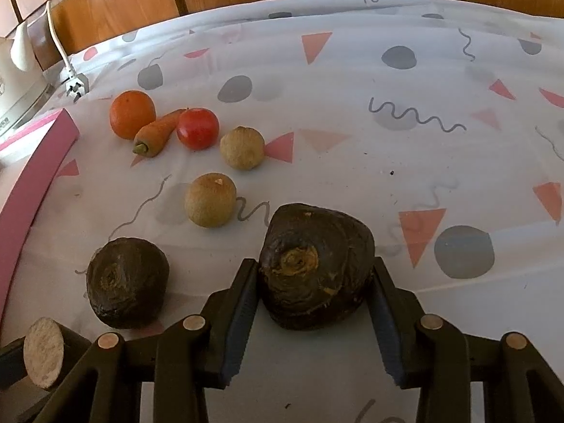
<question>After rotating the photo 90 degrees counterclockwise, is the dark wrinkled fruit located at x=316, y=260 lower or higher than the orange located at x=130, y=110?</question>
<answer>higher</answer>
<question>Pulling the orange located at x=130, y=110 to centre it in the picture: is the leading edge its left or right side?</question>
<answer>right</answer>
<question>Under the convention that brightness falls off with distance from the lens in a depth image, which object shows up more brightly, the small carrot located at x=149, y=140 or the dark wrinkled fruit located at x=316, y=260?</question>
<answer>the dark wrinkled fruit</answer>
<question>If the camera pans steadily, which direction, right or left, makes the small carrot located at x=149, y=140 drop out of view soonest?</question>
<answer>right</answer>
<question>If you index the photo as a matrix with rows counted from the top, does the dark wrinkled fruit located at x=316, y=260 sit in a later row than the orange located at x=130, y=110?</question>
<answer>yes</answer>
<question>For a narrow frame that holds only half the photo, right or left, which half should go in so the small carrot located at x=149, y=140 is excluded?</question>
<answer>right</answer>
